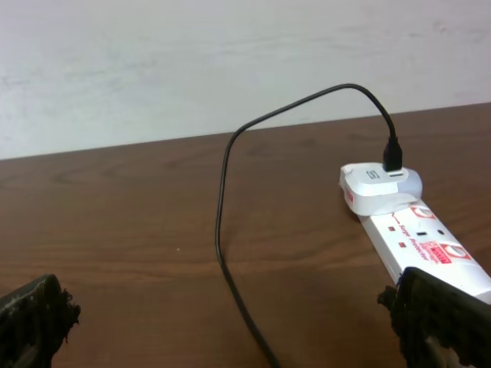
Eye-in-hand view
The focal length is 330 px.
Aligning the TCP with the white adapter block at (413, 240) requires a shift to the right.
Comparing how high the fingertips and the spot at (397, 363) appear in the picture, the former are higher.
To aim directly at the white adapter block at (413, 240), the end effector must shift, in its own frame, down.
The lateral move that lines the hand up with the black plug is 16.9cm to the right.
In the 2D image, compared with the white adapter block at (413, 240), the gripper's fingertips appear lower.
